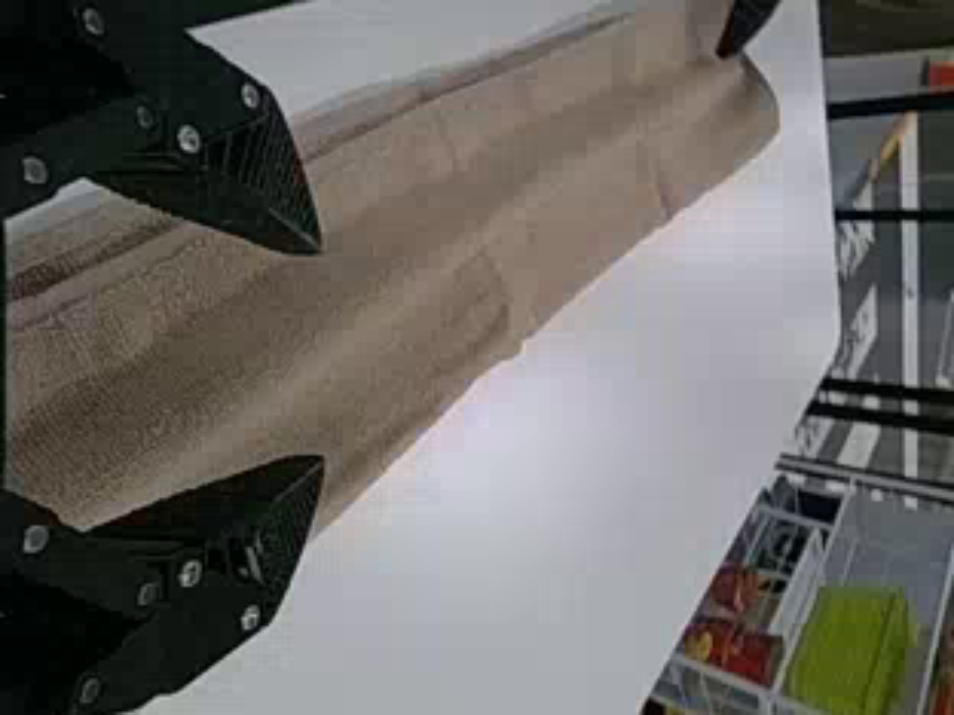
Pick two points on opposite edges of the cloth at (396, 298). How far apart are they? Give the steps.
Real span ≈ 15.3 cm
Edges: (322, 117), (442, 412)
Apparent span = sqrt((442 - 322)^2 + (412 - 117)^2) = 318 px
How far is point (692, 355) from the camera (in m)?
0.628
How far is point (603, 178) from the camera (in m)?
0.449
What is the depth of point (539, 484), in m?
0.464
